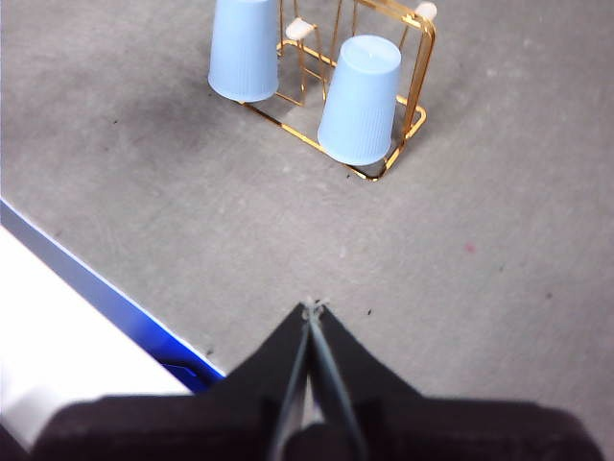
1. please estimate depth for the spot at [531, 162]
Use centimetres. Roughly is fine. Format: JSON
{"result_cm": 51}
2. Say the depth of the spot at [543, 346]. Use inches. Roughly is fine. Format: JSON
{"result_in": 17}
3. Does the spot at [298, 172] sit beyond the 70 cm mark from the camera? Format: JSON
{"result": false}
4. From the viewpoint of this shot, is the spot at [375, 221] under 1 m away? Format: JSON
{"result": true}
